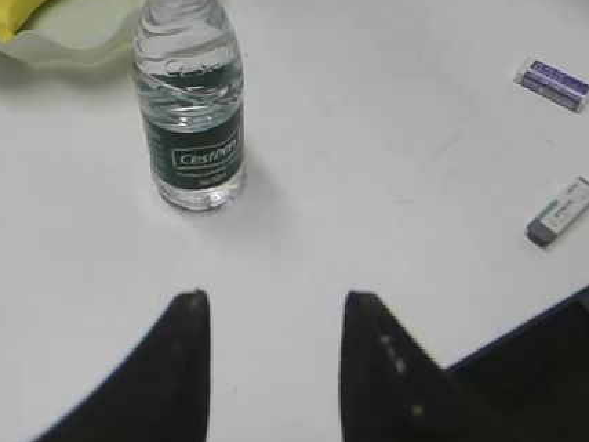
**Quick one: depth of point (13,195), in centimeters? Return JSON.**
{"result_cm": 42}

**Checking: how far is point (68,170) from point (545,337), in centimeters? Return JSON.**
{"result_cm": 97}

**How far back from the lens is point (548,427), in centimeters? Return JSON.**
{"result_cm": 110}

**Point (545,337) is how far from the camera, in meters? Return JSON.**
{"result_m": 1.18}

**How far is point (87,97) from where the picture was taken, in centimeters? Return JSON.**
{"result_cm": 47}

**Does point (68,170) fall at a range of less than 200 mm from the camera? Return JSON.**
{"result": false}

